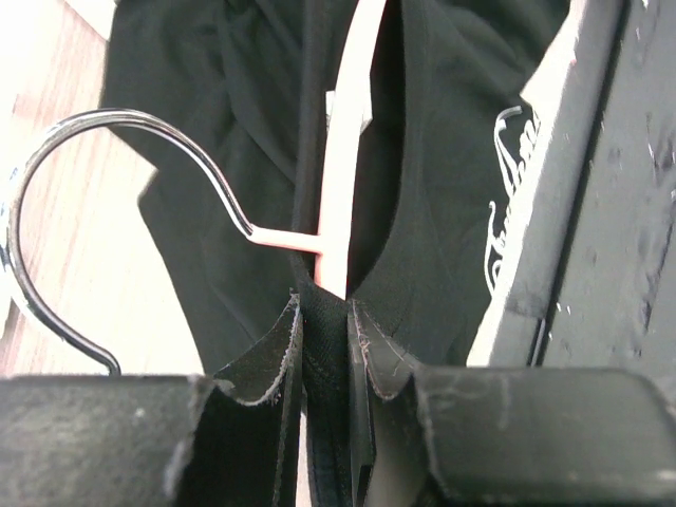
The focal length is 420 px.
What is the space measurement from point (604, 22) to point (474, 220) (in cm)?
18.7

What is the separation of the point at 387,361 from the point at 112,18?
0.421 meters

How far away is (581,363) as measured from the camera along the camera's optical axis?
296 mm

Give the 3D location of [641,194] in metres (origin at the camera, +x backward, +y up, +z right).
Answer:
(-0.295, 0.044, 0.218)

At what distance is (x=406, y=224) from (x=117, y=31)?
0.340 meters

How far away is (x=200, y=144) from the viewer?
1.127 ft

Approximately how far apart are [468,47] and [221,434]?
29.7 centimetres

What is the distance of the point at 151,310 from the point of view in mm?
366

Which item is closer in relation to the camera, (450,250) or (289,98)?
(450,250)

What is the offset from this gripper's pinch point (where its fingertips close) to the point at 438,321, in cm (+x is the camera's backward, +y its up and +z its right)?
(-14.2, -2.8, 7.3)

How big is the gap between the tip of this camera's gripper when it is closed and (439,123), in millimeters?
179

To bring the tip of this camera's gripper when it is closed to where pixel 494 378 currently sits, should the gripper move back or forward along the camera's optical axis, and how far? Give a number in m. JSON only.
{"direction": "back", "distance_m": 0.115}

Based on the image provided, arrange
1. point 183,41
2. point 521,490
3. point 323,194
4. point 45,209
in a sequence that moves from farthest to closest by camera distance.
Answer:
point 45,209 → point 183,41 → point 323,194 → point 521,490

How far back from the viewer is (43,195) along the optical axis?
1.302 feet

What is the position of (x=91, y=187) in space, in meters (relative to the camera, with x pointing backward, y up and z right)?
(-0.386, 0.064, -0.233)

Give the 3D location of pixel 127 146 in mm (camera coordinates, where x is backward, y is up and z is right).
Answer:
(-381, 101, -196)

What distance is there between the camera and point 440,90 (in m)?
0.271

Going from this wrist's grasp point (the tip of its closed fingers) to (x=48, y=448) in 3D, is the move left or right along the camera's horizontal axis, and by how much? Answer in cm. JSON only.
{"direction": "left", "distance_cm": 1.8}

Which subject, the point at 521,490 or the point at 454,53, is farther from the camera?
the point at 454,53

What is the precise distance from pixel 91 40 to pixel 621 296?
510mm

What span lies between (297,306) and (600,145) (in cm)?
28.5

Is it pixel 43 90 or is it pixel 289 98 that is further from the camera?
pixel 43 90

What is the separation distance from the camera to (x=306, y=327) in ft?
0.437

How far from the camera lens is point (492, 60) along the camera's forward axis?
292 millimetres

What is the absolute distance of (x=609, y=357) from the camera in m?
0.292

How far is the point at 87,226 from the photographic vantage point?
0.385 metres

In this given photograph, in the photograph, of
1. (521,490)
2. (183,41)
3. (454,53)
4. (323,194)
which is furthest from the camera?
(183,41)
